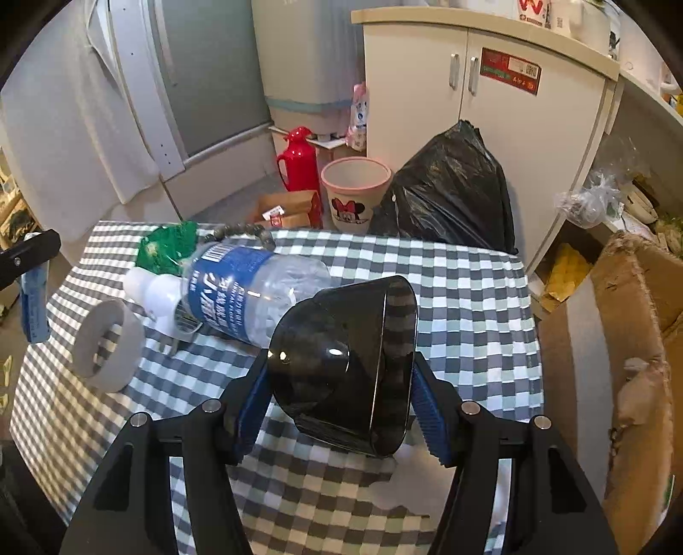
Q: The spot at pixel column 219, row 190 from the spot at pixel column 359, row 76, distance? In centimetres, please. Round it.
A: I'd say 86 centimetres.
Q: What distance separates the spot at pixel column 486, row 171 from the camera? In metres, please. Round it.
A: About 0.47 metres from the camera.
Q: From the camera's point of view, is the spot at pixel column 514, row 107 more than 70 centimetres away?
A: Nope.
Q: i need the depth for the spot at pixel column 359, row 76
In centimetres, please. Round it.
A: It's about 70 centimetres away.
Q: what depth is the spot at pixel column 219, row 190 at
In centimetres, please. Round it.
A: Approximately 117 centimetres.
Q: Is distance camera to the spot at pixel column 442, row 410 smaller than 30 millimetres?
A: Nope.
